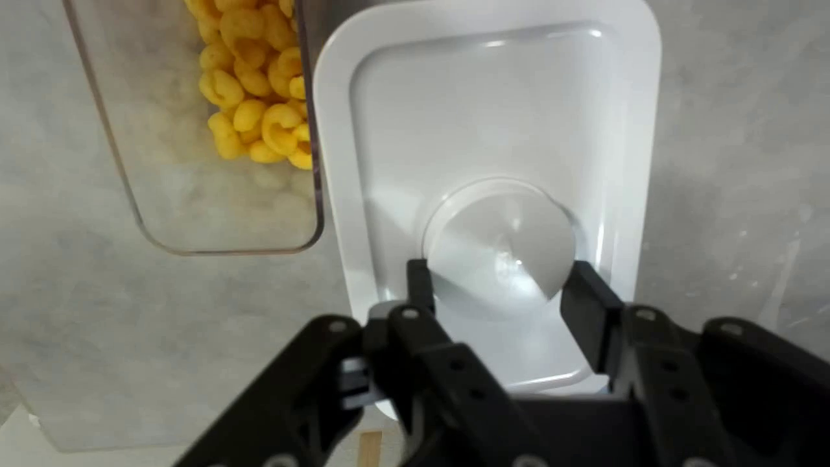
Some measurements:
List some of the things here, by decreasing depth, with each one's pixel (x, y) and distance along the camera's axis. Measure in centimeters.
- yellow puffed snack: [260, 152]; 35.9 cm
- clear plastic container: [140, 58]; 35.7 cm
- yellow puffed snack: [228, 144]; 35.5 cm
- yellow puffed snack: [248, 137]; 35.5 cm
- yellow puffed snack: [301, 159]; 35.2 cm
- yellow puffed snack: [249, 114]; 34.5 cm
- yellow puffed snack: [220, 88]; 34.4 cm
- yellow puffed snack: [216, 55]; 34.3 cm
- yellow puffed snack: [210, 34]; 34.2 cm
- yellow puffed snack: [301, 132]; 34.2 cm
- yellow puffed snack: [255, 82]; 34.0 cm
- yellow puffed snack: [279, 82]; 33.7 cm
- yellow puffed snack: [297, 89]; 33.5 cm
- yellow puffed snack: [288, 63]; 33.5 cm
- yellow puffed snack: [242, 30]; 33.2 cm
- yellow puffed snack: [278, 32]; 33.2 cm

